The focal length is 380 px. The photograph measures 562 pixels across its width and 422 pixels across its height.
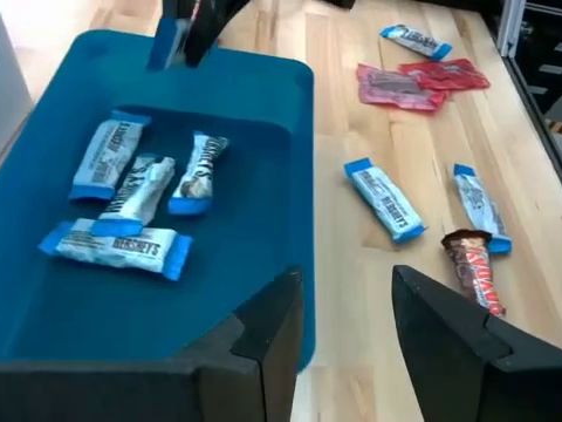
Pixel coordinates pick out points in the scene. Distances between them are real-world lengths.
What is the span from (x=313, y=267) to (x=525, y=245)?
0.228 meters

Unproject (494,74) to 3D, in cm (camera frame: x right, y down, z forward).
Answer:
(27.8, -17.8, 46.9)

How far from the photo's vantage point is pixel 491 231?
0.312m

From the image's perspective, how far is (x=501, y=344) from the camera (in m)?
0.059

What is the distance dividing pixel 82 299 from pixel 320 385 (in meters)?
0.166

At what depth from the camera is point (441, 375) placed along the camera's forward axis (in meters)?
0.071

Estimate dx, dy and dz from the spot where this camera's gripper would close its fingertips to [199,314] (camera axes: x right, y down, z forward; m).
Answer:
(-0.075, 0.050, 0.155)

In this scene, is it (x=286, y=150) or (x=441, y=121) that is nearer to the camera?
(x=286, y=150)

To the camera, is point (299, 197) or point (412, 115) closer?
point (299, 197)

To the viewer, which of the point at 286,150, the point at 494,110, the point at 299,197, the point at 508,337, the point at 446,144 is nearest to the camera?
the point at 508,337

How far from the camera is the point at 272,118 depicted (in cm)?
36.4

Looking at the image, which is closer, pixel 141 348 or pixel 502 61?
pixel 141 348

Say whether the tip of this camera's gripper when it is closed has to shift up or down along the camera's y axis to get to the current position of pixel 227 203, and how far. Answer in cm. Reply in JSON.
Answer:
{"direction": "up", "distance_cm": 2.6}

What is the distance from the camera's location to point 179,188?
29.1 centimetres

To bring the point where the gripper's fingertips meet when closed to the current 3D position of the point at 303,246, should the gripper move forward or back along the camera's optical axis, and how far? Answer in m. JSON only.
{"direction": "forward", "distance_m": 0.137}

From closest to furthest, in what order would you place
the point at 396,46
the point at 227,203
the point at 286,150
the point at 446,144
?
the point at 227,203 < the point at 286,150 < the point at 446,144 < the point at 396,46

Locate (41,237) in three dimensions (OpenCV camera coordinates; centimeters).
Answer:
(-16.1, 1.8, 27.0)

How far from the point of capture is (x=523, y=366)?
0.052 m

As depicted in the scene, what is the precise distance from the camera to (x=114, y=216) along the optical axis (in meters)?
0.271

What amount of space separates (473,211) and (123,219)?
28.7 centimetres

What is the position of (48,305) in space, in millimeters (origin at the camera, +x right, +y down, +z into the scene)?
(-149, 61, 256)

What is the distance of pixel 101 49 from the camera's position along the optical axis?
31.6 centimetres

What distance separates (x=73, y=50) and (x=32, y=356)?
0.698 ft

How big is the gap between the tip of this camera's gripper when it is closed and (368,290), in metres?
0.188

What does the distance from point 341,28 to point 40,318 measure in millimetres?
439

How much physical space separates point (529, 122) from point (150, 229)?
0.431 metres

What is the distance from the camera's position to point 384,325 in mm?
272
